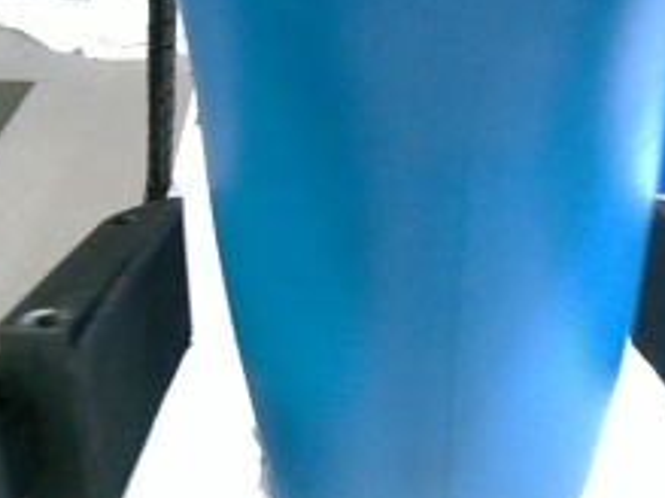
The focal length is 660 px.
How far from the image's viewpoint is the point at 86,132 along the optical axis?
1568 millimetres

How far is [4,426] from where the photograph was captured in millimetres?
66

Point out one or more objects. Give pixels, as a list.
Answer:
- bottle (423, 189)

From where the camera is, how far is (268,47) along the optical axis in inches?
2.43

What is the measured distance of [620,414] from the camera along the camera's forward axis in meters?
0.236

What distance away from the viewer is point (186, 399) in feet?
0.784

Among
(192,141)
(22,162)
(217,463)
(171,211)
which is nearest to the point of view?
(171,211)

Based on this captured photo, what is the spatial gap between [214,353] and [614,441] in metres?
0.146

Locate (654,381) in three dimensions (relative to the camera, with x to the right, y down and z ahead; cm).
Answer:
(12.0, 4.9, 24.5)

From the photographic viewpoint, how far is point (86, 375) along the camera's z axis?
0.068 metres

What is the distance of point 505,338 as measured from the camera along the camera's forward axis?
7.1 cm

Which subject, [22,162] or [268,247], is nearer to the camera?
[268,247]

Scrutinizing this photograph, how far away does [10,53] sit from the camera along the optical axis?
183.7 centimetres

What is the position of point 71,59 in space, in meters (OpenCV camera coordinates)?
(-0.723, -0.528, 1.817)

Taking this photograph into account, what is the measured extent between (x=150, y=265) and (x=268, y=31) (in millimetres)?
38

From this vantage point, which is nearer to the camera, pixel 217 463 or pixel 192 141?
pixel 217 463

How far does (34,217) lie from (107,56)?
2.185ft
